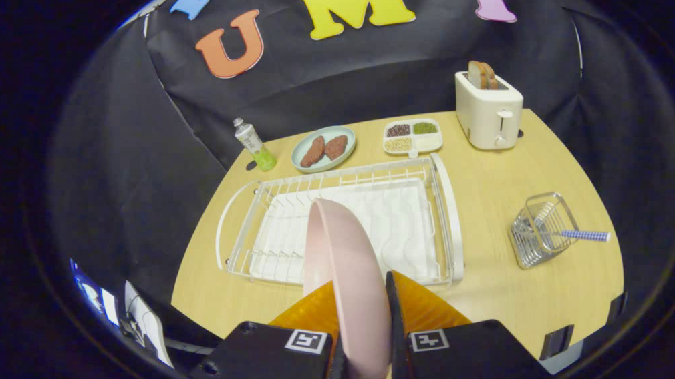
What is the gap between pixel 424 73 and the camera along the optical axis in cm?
53.9

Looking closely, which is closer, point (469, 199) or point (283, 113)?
point (469, 199)

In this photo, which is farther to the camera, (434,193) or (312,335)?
(434,193)

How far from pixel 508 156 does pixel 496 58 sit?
412 mm

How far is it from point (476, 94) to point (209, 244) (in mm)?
813

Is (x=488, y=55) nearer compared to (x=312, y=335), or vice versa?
(x=312, y=335)

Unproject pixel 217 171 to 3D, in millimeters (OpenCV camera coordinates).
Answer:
(-618, -101, 970)

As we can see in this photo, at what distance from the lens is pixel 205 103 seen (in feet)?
2.42

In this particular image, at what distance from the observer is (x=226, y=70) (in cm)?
61.2

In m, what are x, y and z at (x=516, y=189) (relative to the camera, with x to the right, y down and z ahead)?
(0.347, 0.000, 0.313)

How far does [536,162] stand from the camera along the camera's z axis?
333mm

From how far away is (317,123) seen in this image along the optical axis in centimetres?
77.6

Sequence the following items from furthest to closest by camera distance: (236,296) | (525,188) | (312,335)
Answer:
1. (236,296)
2. (525,188)
3. (312,335)

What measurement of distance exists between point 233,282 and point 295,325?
0.44 metres

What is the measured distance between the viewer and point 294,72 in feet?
2.02

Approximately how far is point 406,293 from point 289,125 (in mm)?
815

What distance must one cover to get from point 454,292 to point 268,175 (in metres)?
0.61

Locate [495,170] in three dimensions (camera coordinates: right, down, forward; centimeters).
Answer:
(33.3, -4.8, 36.8)

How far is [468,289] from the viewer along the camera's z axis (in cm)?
23.8

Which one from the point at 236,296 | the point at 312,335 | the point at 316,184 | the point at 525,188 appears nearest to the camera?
the point at 312,335

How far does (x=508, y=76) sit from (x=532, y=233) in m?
0.64

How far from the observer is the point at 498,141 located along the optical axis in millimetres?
374

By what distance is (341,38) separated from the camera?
19.45 inches
